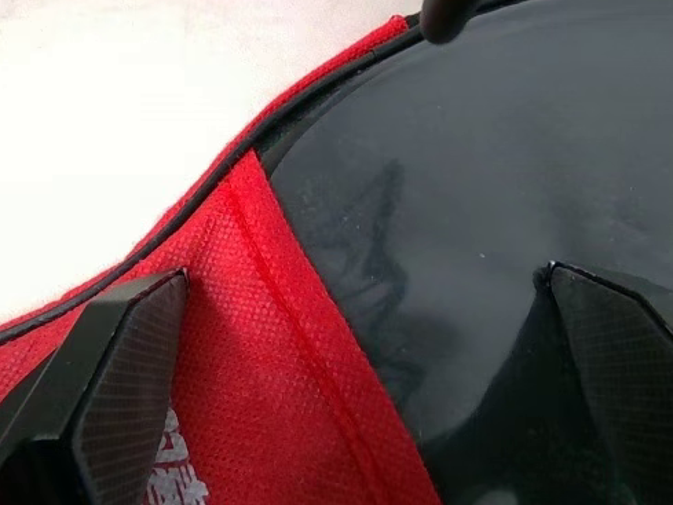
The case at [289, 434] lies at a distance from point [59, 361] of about 3.8 cm.
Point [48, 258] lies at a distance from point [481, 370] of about 8.7 cm.
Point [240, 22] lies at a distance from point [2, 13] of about 6.4 cm.
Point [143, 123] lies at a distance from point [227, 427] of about 7.3 cm.
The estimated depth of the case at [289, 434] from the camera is 8.8 cm.
